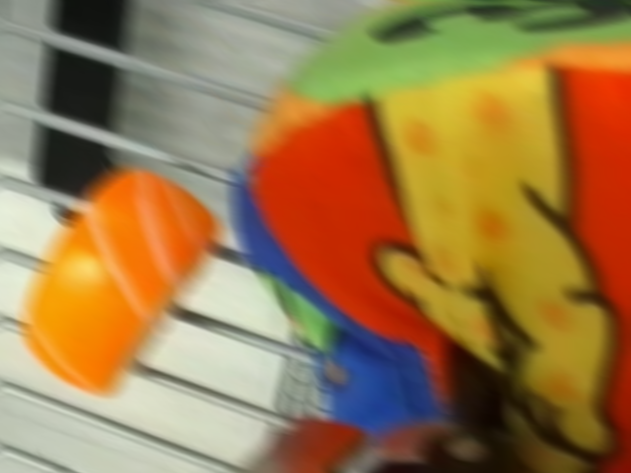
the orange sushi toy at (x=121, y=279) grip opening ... 31 mm.
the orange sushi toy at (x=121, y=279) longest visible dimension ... 55 mm.
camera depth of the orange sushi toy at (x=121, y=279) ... 227 mm.
